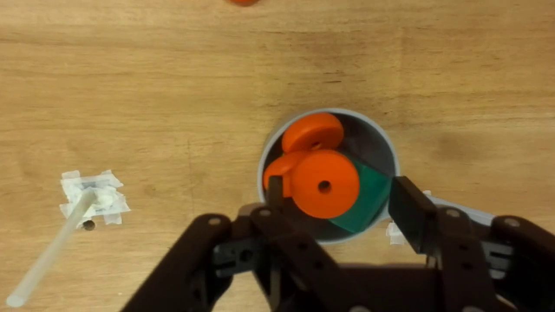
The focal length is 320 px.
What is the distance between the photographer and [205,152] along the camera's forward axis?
239mm

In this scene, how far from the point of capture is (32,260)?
25.0 cm

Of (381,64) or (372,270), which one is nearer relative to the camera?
(372,270)

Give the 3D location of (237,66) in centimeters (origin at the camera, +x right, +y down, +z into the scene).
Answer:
(-2.9, -6.5, 22.5)

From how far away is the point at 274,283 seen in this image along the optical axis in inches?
4.12

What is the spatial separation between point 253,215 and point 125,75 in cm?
15.8

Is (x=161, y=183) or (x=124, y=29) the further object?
(x=161, y=183)

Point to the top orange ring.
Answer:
(340, 175)

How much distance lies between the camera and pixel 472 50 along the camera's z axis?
0.238m

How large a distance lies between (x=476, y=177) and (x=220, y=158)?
0.695 feet

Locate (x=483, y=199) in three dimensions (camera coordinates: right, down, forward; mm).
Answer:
(175, 36, 272)

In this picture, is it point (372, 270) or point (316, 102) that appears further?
point (316, 102)

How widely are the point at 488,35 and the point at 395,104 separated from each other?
0.273 ft

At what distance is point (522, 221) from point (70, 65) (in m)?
0.265

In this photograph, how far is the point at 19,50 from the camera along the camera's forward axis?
0.210 metres

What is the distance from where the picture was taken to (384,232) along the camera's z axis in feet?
0.892

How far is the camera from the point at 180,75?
0.223 m

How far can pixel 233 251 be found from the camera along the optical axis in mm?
114
